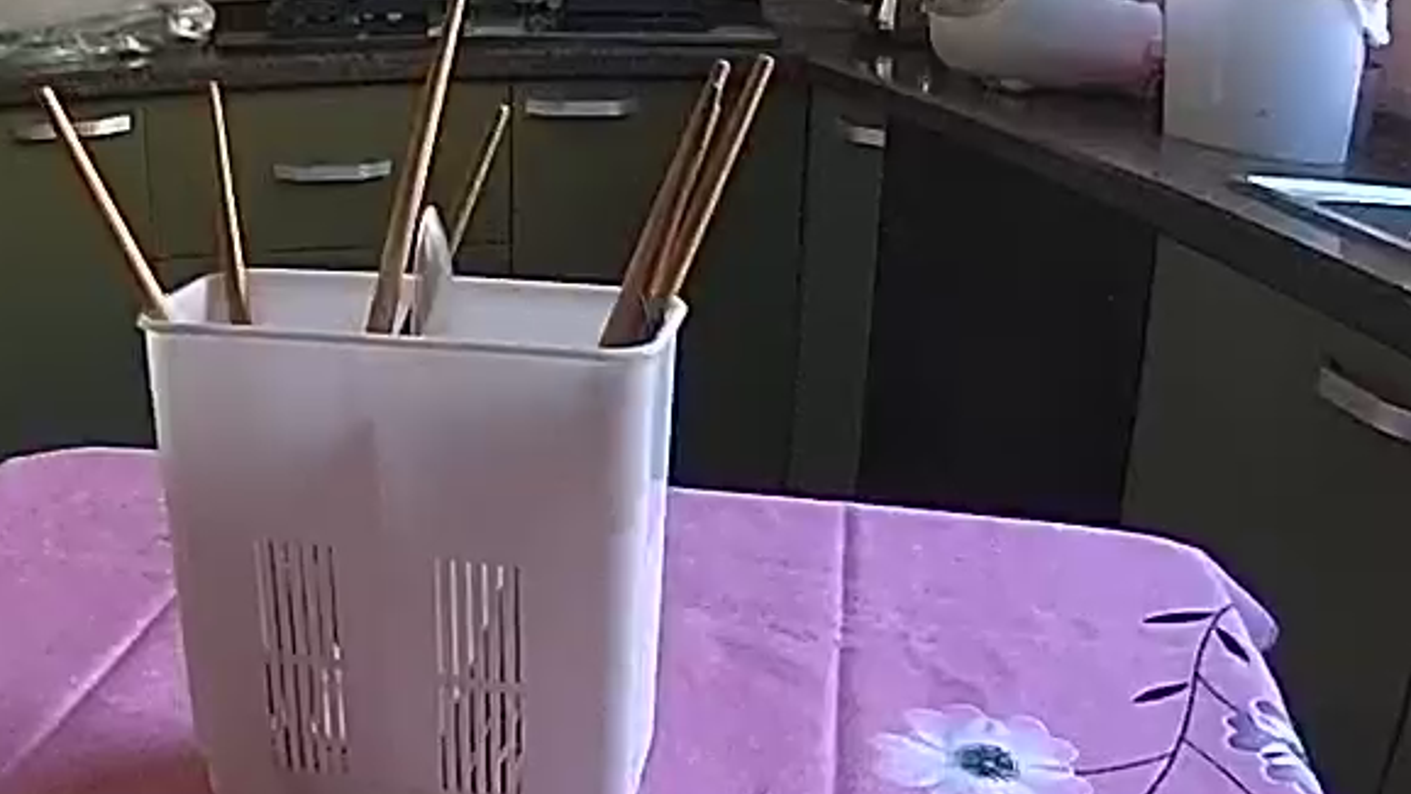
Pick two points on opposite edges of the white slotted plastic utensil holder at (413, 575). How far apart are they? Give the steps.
Actual size ≈ 13.9 cm
Edges: (172, 545), (659, 576)
Size in pixels = √((659 - 172)² + (576 - 545)²) = 488 px
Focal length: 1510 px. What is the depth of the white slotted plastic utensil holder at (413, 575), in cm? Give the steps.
Distance from the camera = focal length · actual size / size in pixels = 1510 · 13.9 / 488 = 43.0 cm
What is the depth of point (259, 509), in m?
0.411
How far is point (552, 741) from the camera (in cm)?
42.2
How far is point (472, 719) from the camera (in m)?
0.425
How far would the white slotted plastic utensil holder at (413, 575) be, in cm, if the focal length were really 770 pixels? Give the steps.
Distance from the camera = focal length · actual size / size in pixels = 770 · 13.9 / 488 = 21.9 cm
